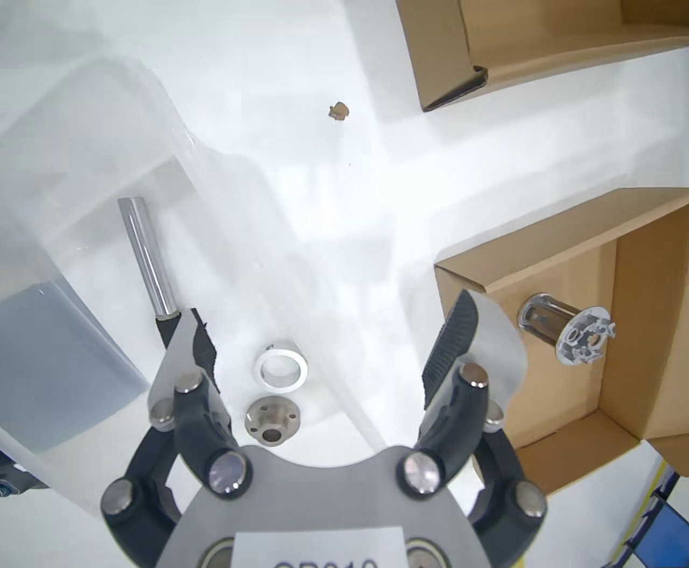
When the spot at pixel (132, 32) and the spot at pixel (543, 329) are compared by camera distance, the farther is the spot at pixel (543, 329).
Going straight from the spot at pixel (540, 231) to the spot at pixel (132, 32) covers 34.2 centimetres.
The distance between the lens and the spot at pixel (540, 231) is 21.6 centimetres.
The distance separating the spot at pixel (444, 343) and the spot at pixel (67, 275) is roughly 27.6 centimetres.
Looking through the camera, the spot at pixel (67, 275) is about 19.5 centimetres away.
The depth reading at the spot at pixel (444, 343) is 9.5 centimetres.
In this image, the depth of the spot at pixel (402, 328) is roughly 25.7 centimetres.
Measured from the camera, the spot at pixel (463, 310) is 9.6 centimetres away.
